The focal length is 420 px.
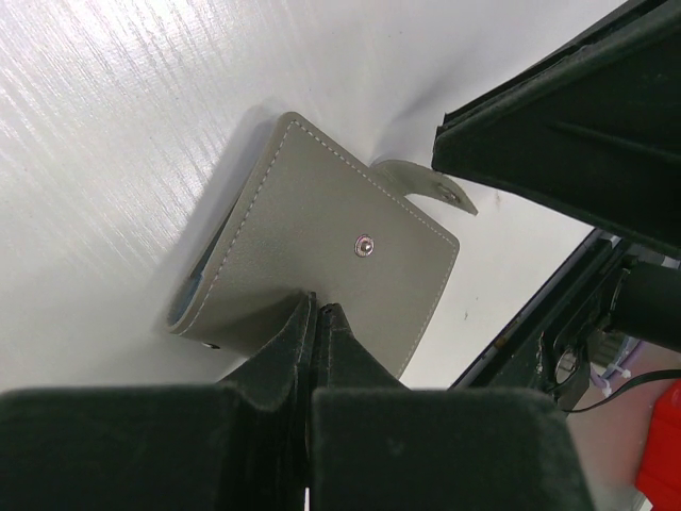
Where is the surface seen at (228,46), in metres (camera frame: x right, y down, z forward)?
(-0.035, -0.064, 0.124)

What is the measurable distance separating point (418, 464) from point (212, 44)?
5.04 inches

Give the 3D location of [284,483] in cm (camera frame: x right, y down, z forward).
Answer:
(-0.9, 3.4, 6.3)

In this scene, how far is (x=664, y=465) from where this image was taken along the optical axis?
1.784 ft

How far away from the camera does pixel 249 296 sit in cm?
13.3

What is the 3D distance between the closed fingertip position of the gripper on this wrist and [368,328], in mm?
27

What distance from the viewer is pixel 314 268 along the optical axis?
5.71 inches

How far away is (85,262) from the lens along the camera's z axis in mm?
116

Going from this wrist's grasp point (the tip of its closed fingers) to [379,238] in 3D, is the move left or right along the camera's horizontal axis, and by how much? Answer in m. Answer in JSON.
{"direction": "right", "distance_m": 0.020}

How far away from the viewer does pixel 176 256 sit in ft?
0.426

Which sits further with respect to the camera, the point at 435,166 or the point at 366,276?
the point at 366,276

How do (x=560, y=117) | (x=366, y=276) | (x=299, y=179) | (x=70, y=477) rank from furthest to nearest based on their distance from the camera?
1. (x=366, y=276)
2. (x=299, y=179)
3. (x=560, y=117)
4. (x=70, y=477)

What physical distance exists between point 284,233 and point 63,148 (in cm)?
6.4

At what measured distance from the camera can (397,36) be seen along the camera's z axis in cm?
16.0

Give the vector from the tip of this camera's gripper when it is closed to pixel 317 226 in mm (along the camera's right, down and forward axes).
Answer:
(-2, -30, -8)

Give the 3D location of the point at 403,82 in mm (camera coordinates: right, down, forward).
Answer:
(24, -72, 167)

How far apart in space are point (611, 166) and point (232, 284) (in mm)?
112

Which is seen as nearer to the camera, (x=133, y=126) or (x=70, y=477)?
(x=70, y=477)

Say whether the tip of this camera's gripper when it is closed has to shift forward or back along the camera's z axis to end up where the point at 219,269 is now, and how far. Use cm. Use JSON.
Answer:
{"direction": "back", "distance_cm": 2.4}

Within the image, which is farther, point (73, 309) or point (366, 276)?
point (366, 276)

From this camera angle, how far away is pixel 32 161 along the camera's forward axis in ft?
0.338

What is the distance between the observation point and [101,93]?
0.355 feet

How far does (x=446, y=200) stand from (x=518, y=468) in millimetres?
139

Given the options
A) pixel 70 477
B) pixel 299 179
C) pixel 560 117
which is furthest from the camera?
pixel 299 179

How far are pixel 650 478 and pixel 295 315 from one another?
0.675 m

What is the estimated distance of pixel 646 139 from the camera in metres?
0.104

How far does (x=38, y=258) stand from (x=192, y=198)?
0.043 meters
